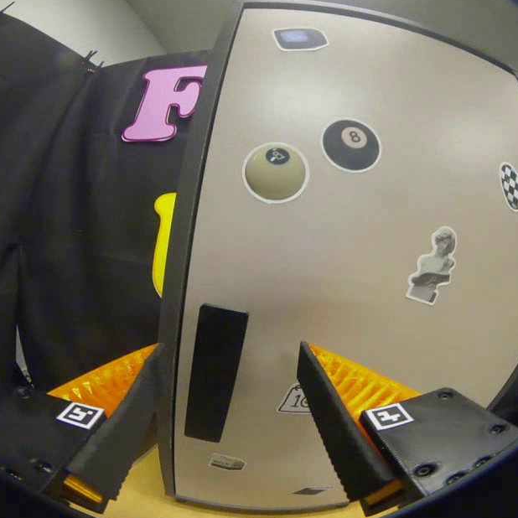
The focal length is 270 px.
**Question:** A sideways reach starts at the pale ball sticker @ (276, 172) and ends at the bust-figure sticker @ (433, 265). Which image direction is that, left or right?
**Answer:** right

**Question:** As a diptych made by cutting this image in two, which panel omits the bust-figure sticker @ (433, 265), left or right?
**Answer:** left

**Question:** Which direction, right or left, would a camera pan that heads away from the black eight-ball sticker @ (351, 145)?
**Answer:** left

